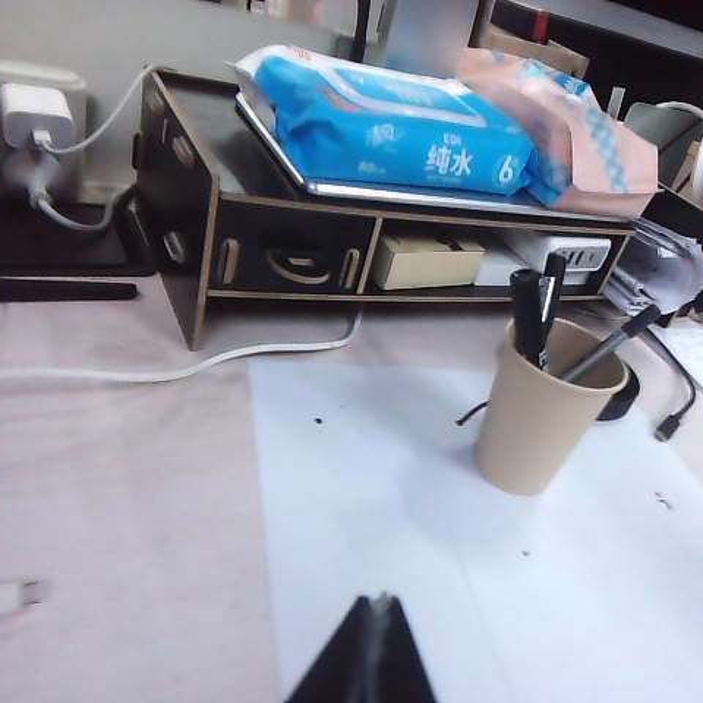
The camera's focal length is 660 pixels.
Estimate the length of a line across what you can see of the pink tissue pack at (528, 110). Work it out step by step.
Physical span ≈ 21.7 cm
Edges: (464, 52), (640, 213)
Span in pixels = √((640 − 464)² + (213 − 52)²) = 239 px
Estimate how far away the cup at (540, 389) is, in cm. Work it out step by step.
Physical span ≈ 10.8 cm
Edges: (479, 468), (586, 330)
Span in pixels = √((586 − 479)² + (468 − 330)²) = 175 px
Distance from the camera = focal length × physical span ÷ span in pixels = 660 × 10.8 ÷ 175 = 40.7 cm
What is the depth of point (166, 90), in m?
0.48
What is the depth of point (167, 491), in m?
0.33
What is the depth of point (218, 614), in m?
0.29
